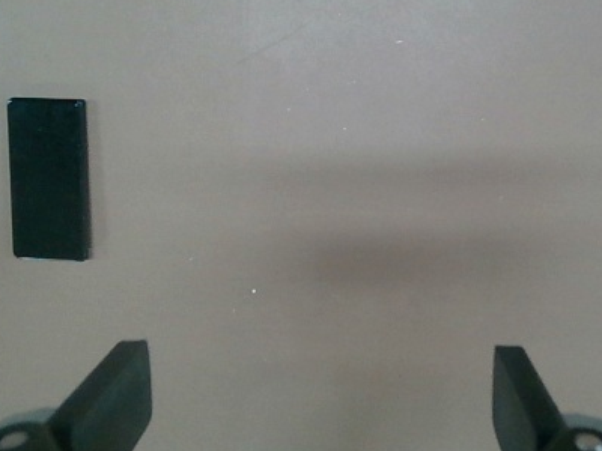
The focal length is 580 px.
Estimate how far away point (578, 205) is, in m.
0.549
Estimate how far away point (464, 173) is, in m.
0.547
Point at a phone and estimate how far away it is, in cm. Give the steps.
Pixel: (47, 128)
Opposite edges: (46, 100), (52, 258)
Size in pixels = √((52 − 46)² + (258 − 100)²) = 158 px
True size ≈ 15.2 cm
Depth = focal length × true size / size in pixels = 580 × 15.2 / 158 = 55.8 cm
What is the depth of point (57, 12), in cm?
53.6
